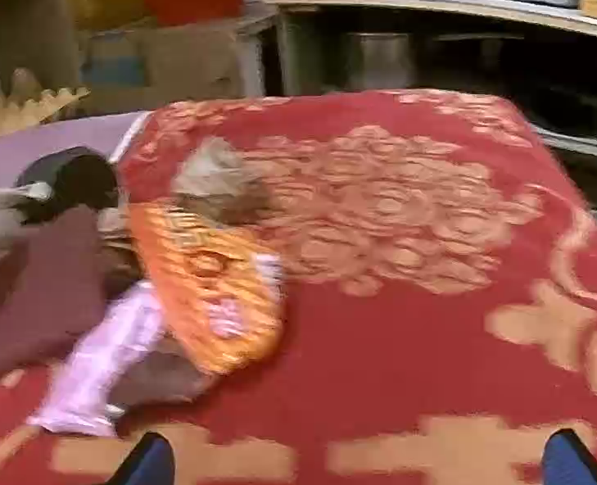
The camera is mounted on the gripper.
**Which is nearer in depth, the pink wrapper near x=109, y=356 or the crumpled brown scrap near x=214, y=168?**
the pink wrapper

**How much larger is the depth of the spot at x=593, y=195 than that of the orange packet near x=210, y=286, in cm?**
68.3 cm

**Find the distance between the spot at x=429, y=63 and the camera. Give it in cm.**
87.8 cm

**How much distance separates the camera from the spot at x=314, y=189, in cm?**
32.7 cm

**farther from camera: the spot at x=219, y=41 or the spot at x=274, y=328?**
the spot at x=219, y=41

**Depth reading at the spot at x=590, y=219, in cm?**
26.9 cm

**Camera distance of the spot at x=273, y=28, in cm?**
78.4 cm

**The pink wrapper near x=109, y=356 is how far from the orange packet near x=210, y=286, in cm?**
5.2 cm

